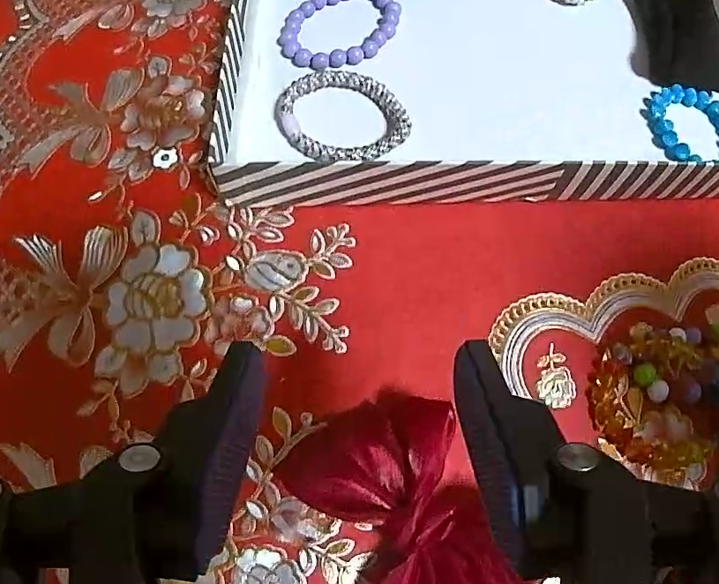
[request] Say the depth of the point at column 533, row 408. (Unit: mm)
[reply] 94mm
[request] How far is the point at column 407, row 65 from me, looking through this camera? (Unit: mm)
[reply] 266mm
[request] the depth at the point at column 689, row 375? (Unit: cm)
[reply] 20.1cm
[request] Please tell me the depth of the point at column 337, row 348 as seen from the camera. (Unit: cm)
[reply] 21.8cm
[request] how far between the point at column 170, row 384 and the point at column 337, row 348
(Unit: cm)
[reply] 7.0cm
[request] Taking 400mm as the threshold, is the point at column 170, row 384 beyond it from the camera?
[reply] no
